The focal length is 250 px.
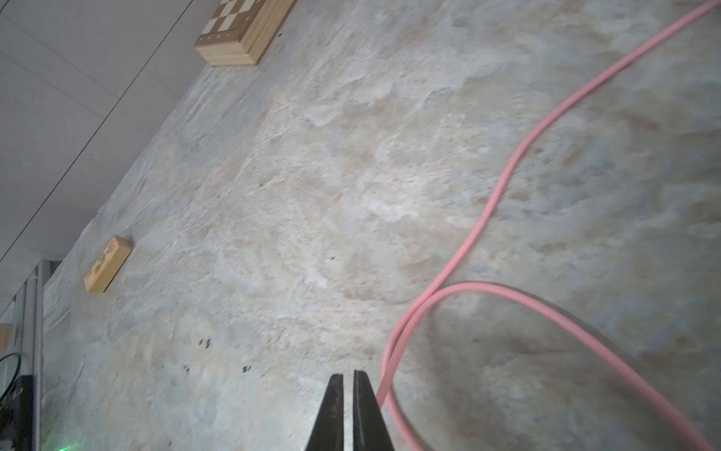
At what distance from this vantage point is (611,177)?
0.119 meters

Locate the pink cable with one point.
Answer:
(484,217)

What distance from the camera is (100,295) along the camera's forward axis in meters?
0.307

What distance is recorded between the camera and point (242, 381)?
174 mm

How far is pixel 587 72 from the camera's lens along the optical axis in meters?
0.139

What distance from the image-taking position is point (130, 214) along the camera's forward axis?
0.344 metres

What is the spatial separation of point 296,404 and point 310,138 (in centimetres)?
19.3

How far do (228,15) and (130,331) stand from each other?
14.72 inches

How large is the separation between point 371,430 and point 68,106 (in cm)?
56.2

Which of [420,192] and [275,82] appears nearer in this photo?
[420,192]

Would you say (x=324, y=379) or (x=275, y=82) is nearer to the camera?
(x=324, y=379)

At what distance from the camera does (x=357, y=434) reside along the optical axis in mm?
66

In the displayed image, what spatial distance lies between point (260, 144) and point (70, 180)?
384mm

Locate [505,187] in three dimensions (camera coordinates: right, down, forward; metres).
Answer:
(0.086, -0.028, 0.138)

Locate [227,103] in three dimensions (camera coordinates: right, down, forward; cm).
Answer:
(-15.3, -16.5, 32.1)

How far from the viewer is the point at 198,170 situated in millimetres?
297

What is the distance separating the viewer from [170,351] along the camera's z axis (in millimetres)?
217
